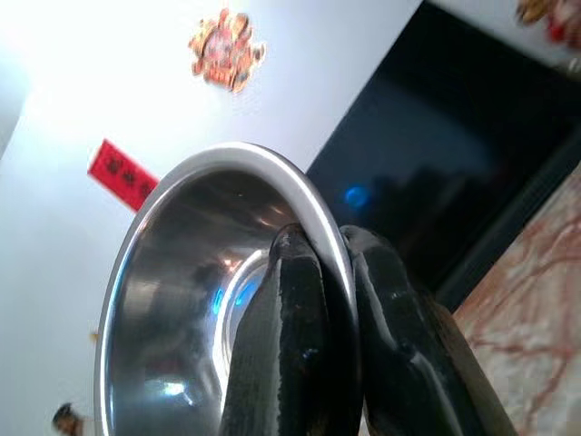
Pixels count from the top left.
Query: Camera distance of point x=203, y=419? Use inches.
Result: 5.4in.
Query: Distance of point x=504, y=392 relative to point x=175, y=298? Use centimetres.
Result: 44.1cm.
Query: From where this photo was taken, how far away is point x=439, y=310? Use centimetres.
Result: 6.2cm.
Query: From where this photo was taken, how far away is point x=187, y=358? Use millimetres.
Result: 148mm.
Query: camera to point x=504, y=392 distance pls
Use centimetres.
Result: 42.3cm.
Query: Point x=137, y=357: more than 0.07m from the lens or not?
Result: Yes.
